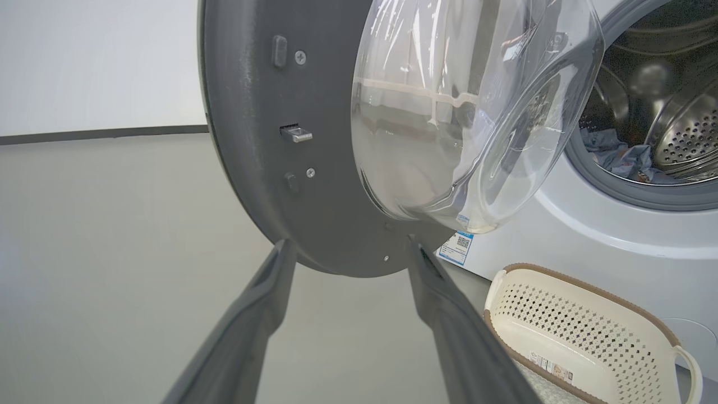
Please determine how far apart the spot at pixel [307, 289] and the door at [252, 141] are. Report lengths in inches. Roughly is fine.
Approx. 20 in.
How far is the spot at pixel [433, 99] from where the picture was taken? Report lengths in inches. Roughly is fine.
Approx. 7 in.
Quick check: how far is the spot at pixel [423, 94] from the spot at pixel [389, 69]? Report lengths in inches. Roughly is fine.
Approx. 1 in.
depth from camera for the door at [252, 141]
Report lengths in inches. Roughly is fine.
Approx. 6 in.
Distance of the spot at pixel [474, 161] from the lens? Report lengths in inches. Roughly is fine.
Approx. 8 in.
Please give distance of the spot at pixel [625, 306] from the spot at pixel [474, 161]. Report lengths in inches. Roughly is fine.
Approx. 19 in.
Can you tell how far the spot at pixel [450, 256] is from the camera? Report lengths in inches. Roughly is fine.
Approx. 26 in.
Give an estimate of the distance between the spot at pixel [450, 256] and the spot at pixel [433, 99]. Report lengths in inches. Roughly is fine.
Approx. 22 in.
